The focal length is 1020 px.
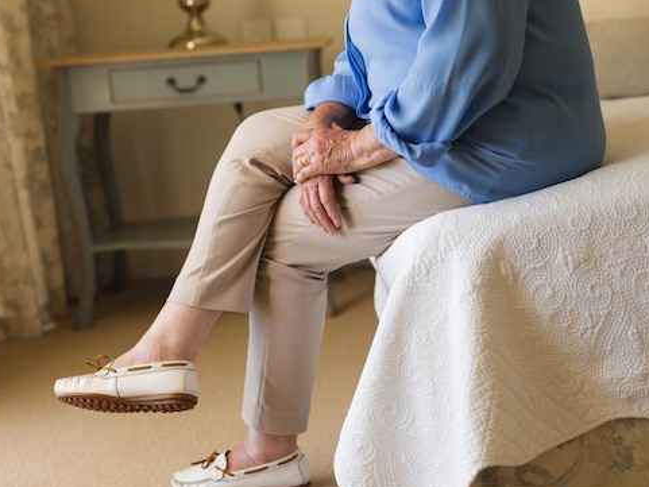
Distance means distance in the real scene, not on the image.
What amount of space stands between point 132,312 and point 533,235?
185cm

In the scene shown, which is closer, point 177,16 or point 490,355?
point 490,355

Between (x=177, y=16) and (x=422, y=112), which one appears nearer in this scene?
(x=422, y=112)

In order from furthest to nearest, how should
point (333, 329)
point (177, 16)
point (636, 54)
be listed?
point (177, 16) > point (333, 329) > point (636, 54)

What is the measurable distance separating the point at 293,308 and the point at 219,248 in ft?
0.52

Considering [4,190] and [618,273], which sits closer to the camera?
[618,273]

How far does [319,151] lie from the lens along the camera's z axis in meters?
1.50

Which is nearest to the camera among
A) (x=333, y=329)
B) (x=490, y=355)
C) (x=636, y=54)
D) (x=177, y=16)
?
(x=490, y=355)

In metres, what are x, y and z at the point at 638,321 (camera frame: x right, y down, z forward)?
(0.41, 0.10, 1.32)

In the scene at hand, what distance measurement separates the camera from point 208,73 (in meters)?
2.67

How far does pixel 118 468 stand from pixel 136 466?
3 centimetres

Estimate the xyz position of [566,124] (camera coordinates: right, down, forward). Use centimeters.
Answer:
(34, -17, 142)

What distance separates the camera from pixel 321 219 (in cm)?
149

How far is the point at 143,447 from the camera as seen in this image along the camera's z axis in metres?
1.97

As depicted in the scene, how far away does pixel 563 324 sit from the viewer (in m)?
1.32

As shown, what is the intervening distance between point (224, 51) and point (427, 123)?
4.56ft

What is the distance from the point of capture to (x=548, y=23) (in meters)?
1.38

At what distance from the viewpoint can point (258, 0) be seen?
3.24 meters

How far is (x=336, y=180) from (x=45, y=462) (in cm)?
87

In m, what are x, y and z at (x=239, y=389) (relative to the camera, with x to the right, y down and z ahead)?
(-0.19, 0.33, 2.28)

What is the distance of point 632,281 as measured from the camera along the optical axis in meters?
1.32

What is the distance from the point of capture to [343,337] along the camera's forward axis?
259 cm

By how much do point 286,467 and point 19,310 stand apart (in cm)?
135
